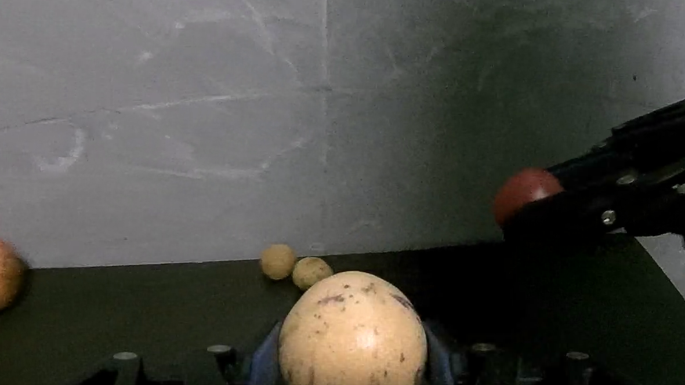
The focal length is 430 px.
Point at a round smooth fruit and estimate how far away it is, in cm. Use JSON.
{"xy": [352, 346], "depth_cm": 11.7}
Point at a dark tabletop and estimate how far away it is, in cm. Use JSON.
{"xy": [115, 317], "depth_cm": 28.7}
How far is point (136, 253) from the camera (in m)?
0.329
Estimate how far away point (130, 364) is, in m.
0.085
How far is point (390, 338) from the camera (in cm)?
12.0
